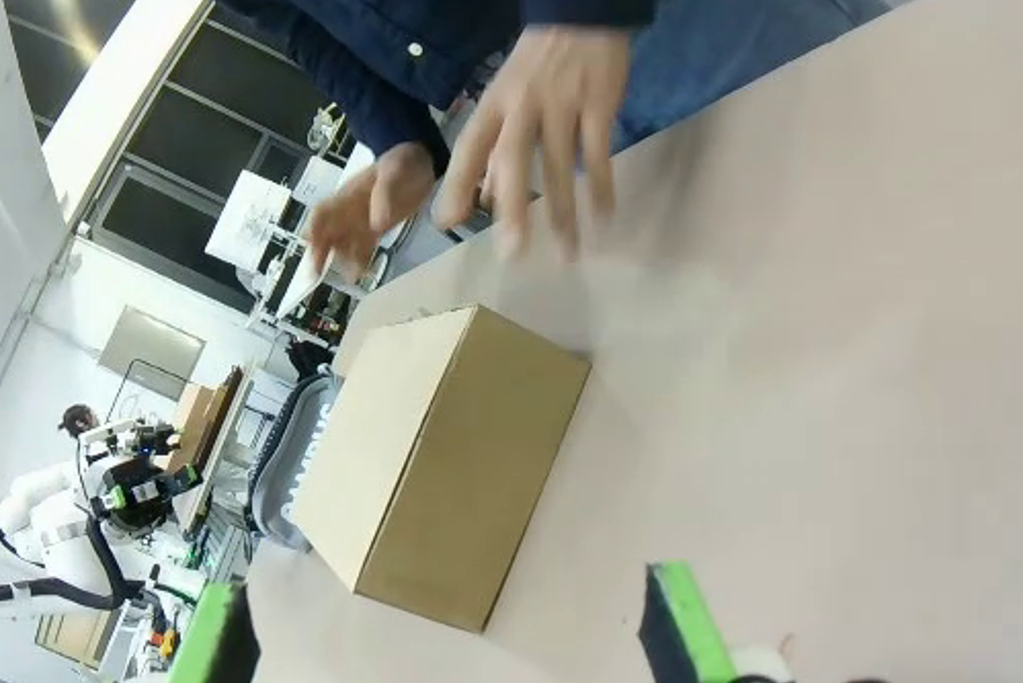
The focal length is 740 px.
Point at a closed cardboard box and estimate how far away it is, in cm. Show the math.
Position in the image: (443, 460)
Opposite edges: (372, 600), (491, 312)
Size in the image = √((491 − 372)² + (600 − 312)²) = 312 px
Real size ≈ 18.7 cm
Distance = focal length × real size ÷ size in the image = 740 × 18.7 ÷ 312 = 44.4 cm
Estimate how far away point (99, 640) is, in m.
2.955
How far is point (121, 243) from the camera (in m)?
5.703
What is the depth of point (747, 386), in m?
0.315
